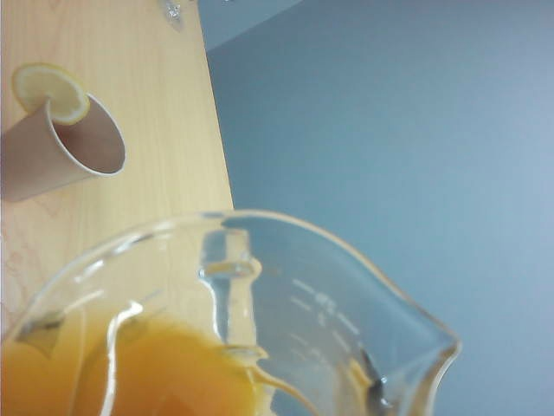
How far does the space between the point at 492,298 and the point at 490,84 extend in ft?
2.710

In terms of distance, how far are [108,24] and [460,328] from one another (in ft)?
4.331

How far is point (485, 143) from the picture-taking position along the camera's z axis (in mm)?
1483

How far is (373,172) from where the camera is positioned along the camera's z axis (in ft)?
5.488

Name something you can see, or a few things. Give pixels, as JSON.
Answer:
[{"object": "close cup", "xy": [260, 329]}]

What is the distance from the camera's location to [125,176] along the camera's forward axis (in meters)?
0.481

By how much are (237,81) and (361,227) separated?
1.218m

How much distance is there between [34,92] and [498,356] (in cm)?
141.5

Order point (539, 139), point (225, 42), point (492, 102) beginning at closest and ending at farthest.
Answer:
1. point (539, 139)
2. point (492, 102)
3. point (225, 42)

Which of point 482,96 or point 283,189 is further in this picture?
point 283,189

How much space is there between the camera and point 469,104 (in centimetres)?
156.3

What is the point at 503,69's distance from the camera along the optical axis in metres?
1.541

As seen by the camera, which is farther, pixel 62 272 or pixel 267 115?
pixel 267 115

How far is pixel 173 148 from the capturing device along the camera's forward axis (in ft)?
2.005

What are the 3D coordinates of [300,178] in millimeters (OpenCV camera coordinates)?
(89, -131, 1853)

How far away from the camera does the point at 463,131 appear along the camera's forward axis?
1.538 meters

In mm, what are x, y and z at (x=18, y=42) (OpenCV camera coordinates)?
(-264, -164, 395)

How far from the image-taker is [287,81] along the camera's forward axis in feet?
6.933
